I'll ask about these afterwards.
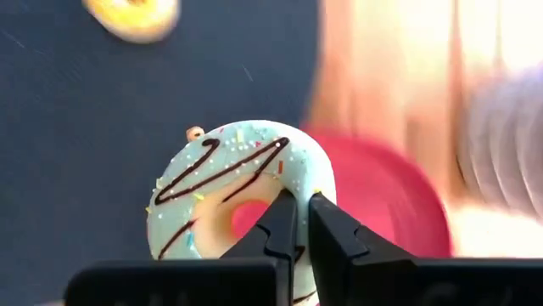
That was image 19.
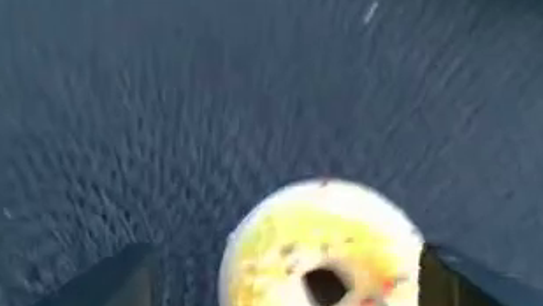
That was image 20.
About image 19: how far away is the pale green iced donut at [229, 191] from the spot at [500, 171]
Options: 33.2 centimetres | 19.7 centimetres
19.7 centimetres
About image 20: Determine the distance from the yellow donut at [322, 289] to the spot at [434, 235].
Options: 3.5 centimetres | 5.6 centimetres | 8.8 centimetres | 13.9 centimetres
3.5 centimetres
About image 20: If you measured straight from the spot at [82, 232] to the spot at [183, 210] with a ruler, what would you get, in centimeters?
2.4 centimetres
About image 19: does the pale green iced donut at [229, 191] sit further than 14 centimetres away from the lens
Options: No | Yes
No
